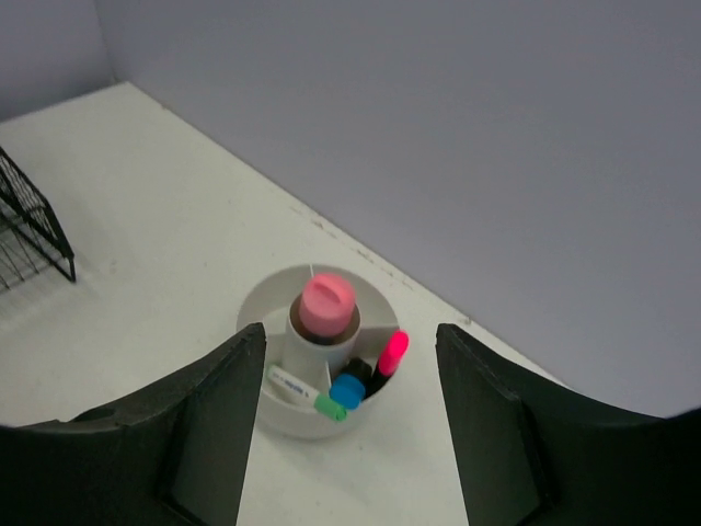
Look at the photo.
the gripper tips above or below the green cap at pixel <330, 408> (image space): Above.
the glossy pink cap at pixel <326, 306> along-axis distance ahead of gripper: 11.1 cm.
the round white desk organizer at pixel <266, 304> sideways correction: Left by 8.0 cm.
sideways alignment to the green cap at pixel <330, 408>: Left by 1.7 cm.
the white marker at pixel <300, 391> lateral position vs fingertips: Left by 4.3 cm.
